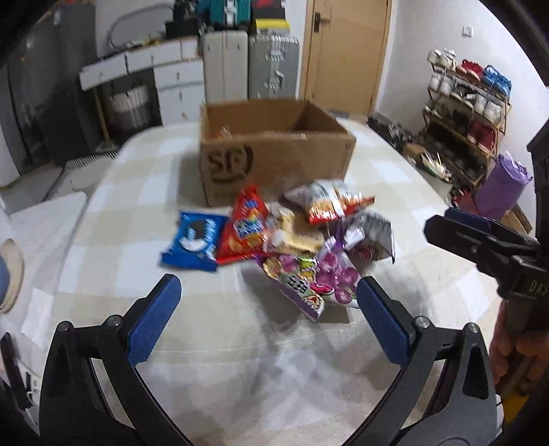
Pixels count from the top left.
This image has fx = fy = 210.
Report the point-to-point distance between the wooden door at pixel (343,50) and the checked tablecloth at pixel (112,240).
about 2.302m

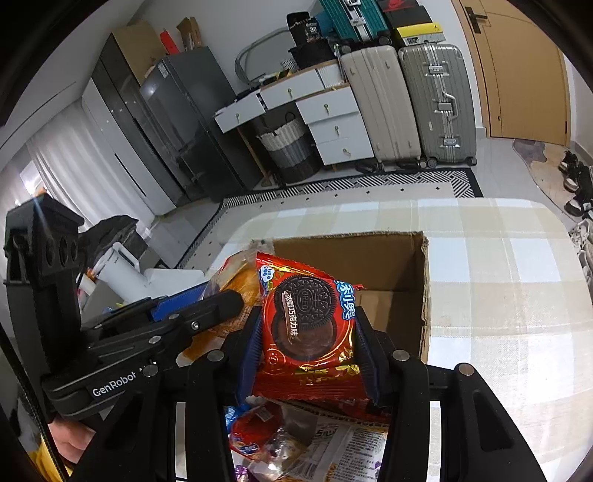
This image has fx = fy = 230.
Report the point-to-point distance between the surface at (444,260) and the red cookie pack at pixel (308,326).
about 0.247m

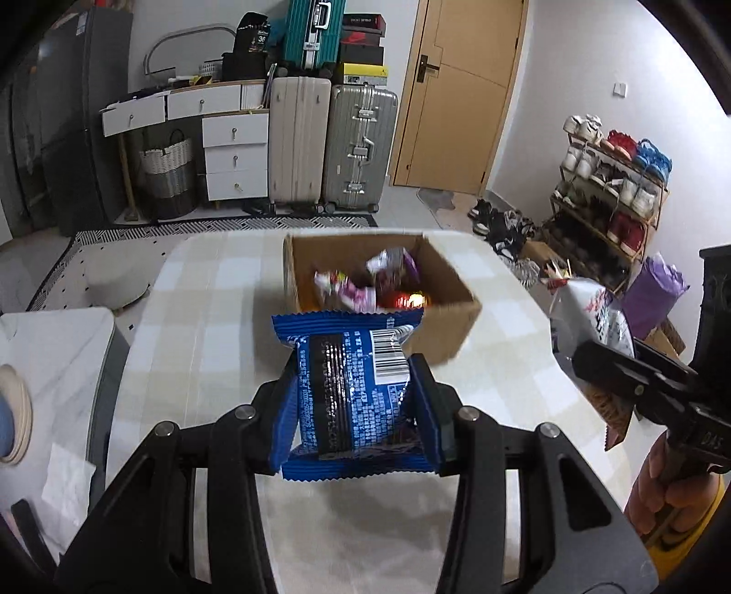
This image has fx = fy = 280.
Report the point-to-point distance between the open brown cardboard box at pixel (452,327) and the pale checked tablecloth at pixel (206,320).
about 0.328m

